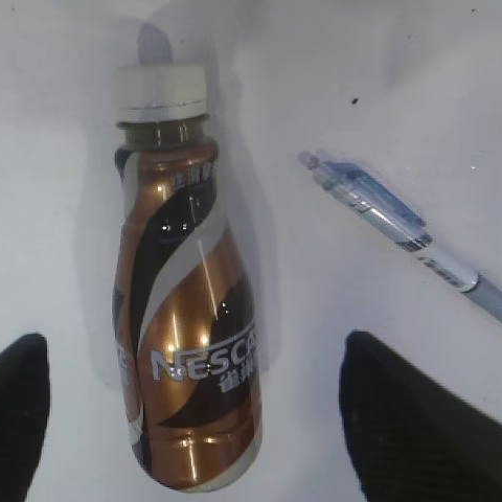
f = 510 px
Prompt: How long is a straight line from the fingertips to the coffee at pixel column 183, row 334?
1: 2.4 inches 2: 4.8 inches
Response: 1

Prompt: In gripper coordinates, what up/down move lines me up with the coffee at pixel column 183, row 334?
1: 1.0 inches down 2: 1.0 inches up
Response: 1

